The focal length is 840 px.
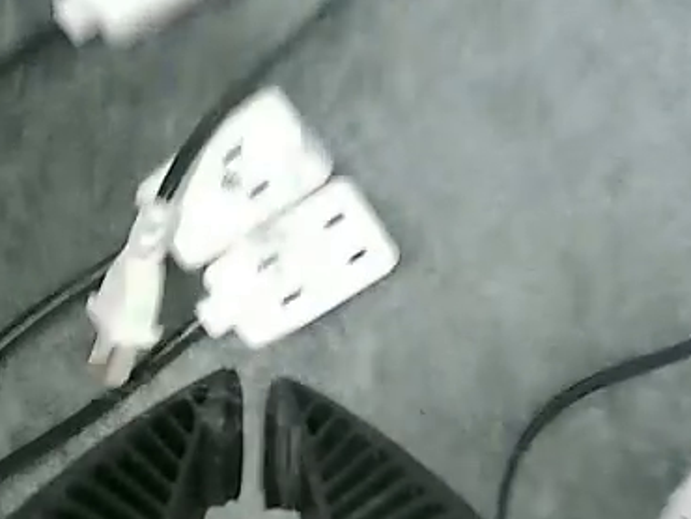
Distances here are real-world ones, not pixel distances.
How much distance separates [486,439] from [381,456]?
0.493 ft

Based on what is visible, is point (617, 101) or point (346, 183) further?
point (617, 101)

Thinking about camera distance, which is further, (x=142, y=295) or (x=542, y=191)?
(x=542, y=191)

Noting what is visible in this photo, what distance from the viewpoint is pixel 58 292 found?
23.1 cm

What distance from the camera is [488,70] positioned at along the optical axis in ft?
0.862

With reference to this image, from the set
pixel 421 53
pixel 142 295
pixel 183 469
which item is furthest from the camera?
pixel 421 53

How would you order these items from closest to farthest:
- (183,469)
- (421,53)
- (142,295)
(183,469) → (142,295) → (421,53)

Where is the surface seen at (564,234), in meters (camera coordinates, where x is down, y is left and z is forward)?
(-0.008, -0.068, 0.265)

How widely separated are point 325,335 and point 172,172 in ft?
0.215

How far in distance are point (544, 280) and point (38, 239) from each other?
150mm

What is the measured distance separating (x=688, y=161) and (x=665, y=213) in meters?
0.019

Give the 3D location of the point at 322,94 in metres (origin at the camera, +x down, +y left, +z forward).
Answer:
(-0.049, 0.007, 0.251)

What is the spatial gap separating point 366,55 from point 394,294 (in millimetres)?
73

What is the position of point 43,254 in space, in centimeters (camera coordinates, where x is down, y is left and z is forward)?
(-0.1, 8.4, 23.2)

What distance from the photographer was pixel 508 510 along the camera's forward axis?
0.256m

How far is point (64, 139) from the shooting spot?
0.235m

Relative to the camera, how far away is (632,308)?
269 millimetres

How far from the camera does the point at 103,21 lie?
229mm

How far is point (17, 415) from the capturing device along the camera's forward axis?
9.00 inches

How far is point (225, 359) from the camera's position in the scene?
24.1cm

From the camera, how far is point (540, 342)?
262 mm

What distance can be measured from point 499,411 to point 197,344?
9.4cm

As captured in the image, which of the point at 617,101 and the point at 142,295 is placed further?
the point at 617,101
